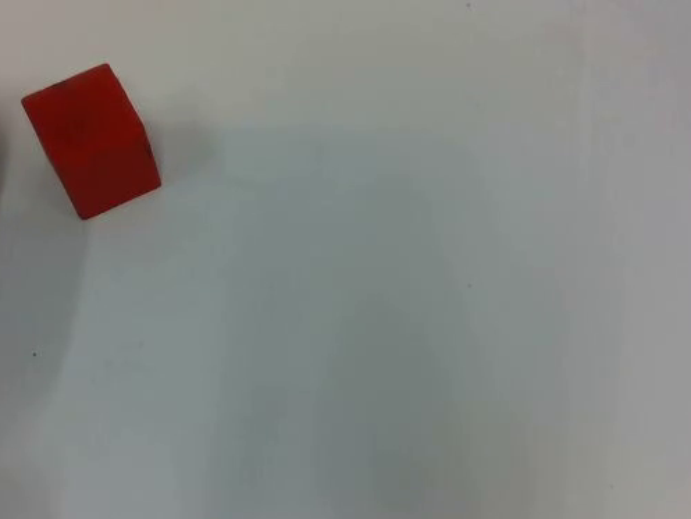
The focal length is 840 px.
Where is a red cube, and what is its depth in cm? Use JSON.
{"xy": [93, 141], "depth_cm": 42.2}
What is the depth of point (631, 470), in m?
0.403
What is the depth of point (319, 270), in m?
0.448
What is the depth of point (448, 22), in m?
0.510
